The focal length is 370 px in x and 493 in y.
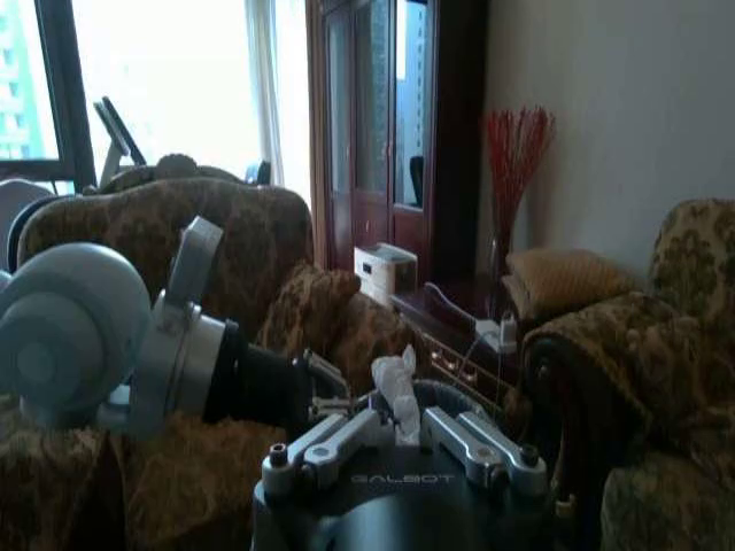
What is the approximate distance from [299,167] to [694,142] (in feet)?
9.386

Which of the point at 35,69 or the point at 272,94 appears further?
the point at 272,94

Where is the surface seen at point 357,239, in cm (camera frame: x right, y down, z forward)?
(-13.0, -25.9, 320.3)

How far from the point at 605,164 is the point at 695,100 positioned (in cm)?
38.2

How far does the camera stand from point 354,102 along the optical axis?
306.1 cm

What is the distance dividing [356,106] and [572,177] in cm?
172.9

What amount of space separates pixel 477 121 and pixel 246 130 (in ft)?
6.483

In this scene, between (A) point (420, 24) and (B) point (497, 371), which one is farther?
(A) point (420, 24)

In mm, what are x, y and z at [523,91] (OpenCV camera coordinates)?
(895, -842, 2224)

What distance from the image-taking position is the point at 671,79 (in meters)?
1.629

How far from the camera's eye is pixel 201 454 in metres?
1.065

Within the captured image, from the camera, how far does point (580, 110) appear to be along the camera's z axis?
6.427 feet

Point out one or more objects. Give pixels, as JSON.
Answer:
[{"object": "wad", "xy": [400, 380]}]

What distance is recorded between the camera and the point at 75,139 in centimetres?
258.4

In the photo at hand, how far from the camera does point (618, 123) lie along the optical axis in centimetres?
181.3

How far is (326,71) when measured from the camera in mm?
3390

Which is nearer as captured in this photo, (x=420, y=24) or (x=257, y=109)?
(x=420, y=24)

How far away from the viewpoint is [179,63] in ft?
9.628
